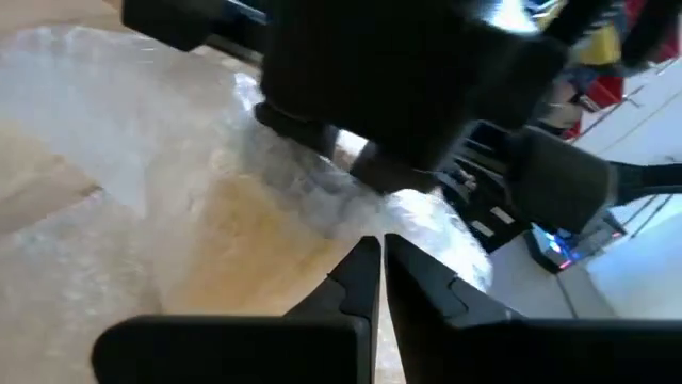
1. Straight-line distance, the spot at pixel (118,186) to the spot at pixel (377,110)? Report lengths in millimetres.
164 mm.
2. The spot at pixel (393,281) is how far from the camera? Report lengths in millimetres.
89 mm.
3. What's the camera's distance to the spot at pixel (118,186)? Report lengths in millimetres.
183 mm.
